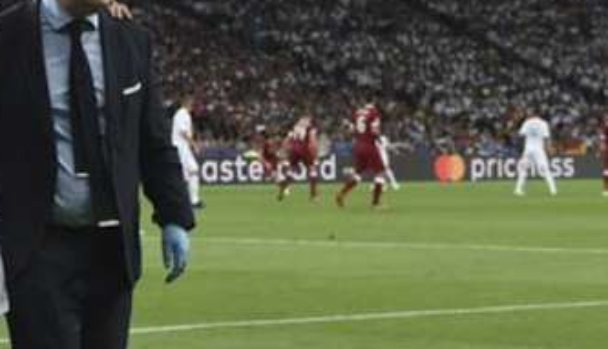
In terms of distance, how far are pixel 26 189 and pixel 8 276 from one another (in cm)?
31

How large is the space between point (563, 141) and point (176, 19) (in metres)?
12.3

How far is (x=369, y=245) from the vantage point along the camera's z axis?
96.9 feet

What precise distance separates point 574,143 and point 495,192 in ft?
61.2

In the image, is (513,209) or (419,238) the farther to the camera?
(513,209)

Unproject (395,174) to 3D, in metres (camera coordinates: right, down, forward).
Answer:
(2.44, 0.00, 63.31)

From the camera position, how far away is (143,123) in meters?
8.38

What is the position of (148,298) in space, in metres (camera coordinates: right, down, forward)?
(-1.35, 1.08, 20.43)

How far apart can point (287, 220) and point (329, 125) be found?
3023 centimetres

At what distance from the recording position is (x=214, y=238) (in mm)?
31483

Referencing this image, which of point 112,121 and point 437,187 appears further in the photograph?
point 437,187

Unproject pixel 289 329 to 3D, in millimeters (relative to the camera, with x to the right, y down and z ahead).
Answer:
(-108, 1146, 17397)

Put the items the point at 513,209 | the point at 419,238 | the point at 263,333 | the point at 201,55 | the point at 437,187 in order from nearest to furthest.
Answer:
1. the point at 263,333
2. the point at 419,238
3. the point at 513,209
4. the point at 437,187
5. the point at 201,55

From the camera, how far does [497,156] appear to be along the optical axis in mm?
67036

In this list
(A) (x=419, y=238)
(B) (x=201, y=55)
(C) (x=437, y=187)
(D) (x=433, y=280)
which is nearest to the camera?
(D) (x=433, y=280)

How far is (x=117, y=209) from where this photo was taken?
26.6 feet

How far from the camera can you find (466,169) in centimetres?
6549

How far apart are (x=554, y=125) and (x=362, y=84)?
6.07 metres

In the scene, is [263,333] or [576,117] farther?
[576,117]

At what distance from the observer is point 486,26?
7928cm

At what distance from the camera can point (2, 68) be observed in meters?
8.02

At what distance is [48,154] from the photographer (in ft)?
26.3

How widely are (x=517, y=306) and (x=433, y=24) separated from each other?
58.9 meters
